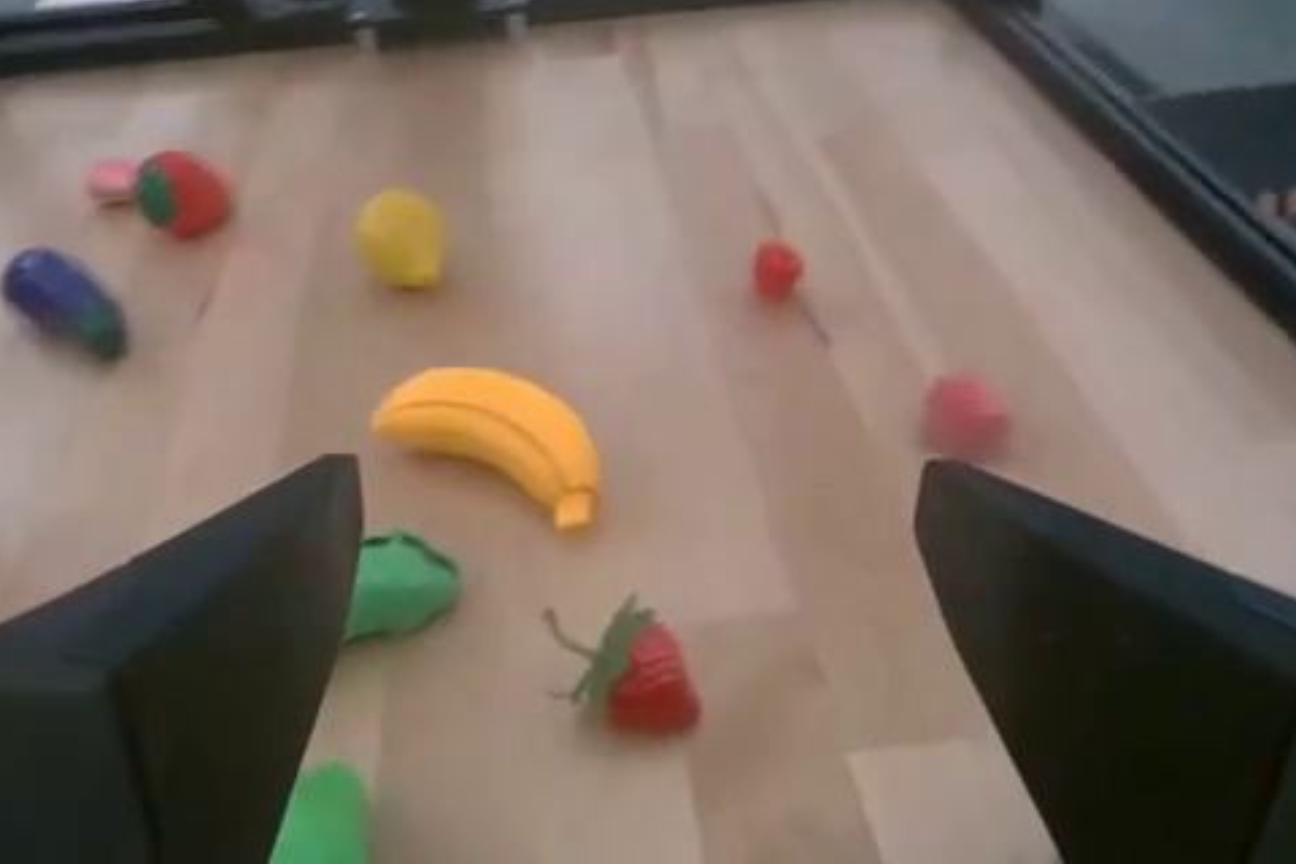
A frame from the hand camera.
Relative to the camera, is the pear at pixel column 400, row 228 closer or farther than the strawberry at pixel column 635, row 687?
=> farther
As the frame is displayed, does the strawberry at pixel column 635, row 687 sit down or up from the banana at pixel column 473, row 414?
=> down
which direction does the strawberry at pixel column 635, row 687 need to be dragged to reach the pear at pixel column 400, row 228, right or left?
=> left
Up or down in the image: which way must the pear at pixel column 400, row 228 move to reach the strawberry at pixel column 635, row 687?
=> down
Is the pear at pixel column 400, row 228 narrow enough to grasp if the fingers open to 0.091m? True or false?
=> True
